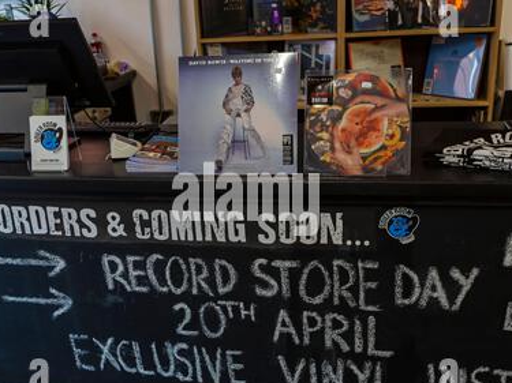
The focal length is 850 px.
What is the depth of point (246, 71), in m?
2.455
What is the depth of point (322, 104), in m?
2.432
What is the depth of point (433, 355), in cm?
253.7
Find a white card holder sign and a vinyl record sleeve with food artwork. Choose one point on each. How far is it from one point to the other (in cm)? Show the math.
White card holder sign: at (49, 136), depth ≈ 260.1 cm
Vinyl record sleeve with food artwork: at (359, 123), depth ≈ 240.7 cm
Offset across the image ≈ 92.1 cm
Depth offset = 260.1 - 240.7 = 19.4 cm
Distance = sqrt(offset across the image^2 + depth offset^2) = sqrt(92.1^2 + 19.4^2) = 94.1 cm
